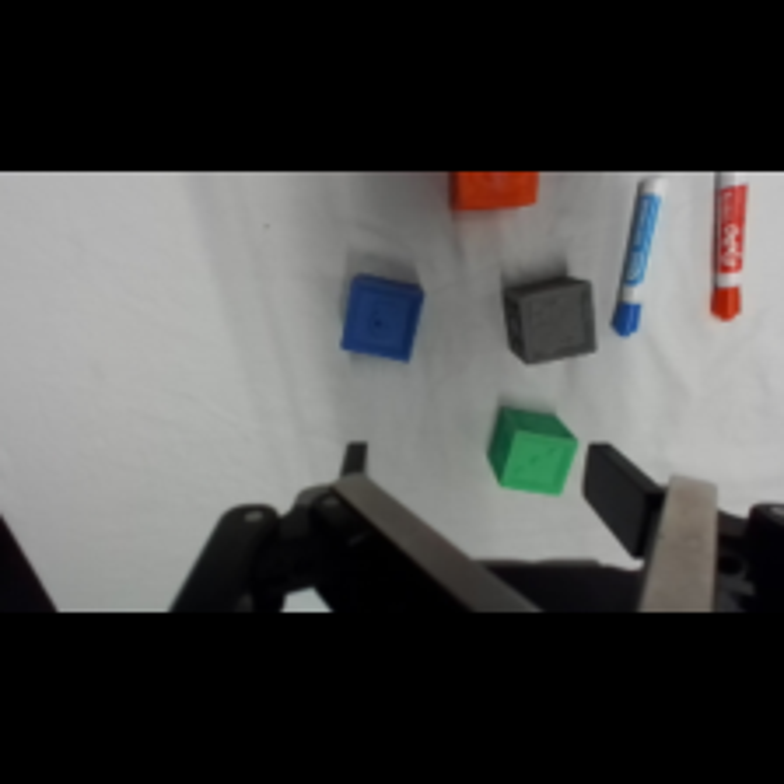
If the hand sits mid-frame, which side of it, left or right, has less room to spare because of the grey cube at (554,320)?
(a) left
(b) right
b

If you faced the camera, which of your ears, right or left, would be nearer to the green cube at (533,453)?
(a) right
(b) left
b

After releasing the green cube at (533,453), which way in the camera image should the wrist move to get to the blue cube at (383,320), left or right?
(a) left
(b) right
a

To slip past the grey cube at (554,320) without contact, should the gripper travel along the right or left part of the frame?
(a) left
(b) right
a

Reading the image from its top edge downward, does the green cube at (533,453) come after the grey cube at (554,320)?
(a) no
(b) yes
b

